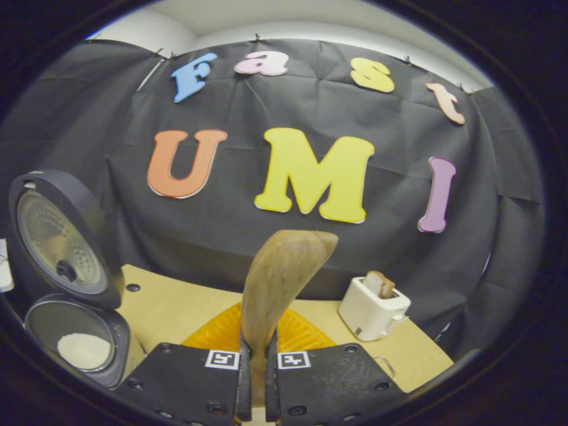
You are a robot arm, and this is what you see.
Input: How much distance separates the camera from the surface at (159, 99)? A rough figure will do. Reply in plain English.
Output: Around 64 cm.
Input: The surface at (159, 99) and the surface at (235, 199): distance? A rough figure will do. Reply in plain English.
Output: Close to 72 cm.
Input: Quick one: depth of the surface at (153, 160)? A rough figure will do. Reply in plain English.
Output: The surface at (153, 160) sits about 62 cm away.
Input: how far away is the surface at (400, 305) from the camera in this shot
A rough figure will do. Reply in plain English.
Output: Maybe 39 cm.
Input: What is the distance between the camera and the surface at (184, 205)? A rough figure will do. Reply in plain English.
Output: About 62 cm from the camera.
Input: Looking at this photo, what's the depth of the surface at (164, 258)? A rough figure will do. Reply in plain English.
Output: I'd estimate 64 cm.
